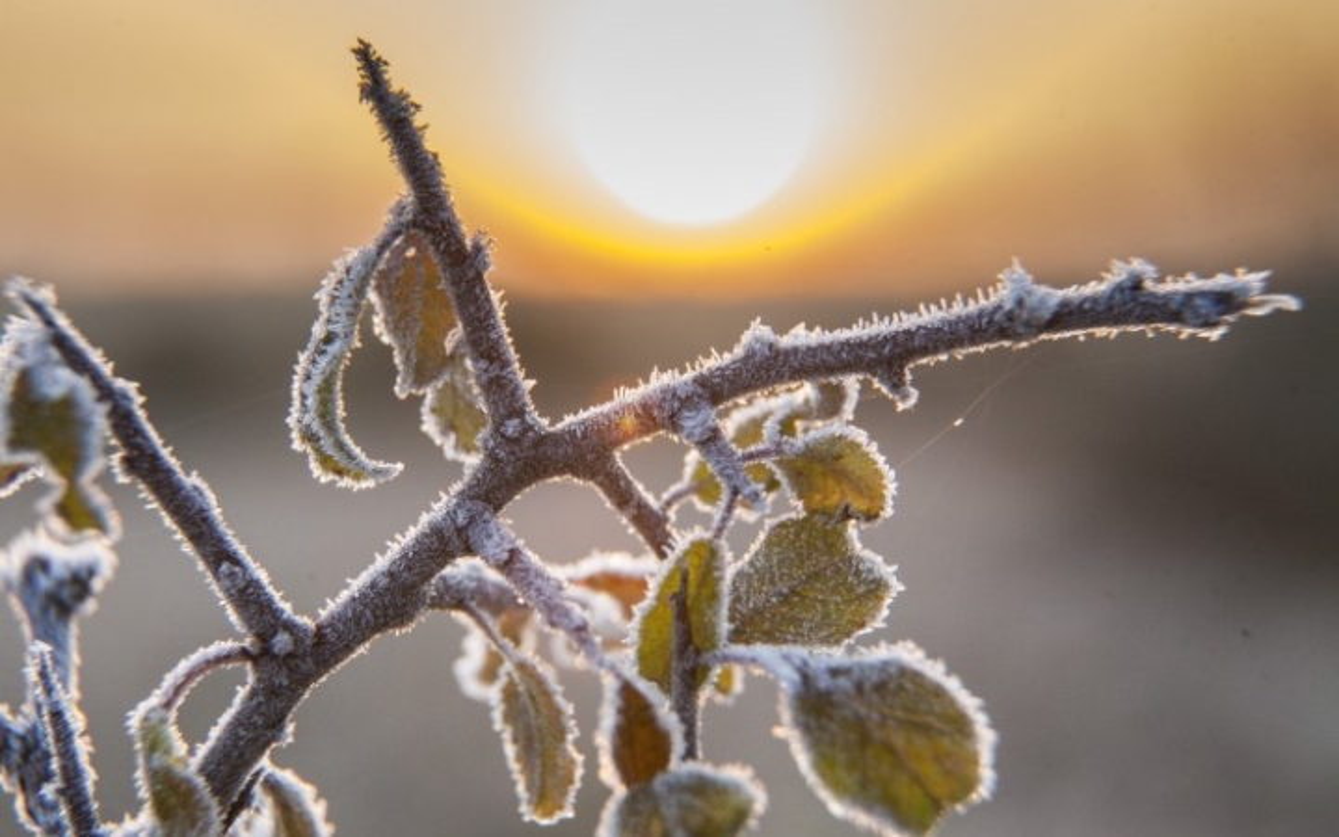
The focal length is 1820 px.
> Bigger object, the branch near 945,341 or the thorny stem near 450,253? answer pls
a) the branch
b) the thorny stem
a
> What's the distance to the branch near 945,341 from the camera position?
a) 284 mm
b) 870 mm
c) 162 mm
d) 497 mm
c
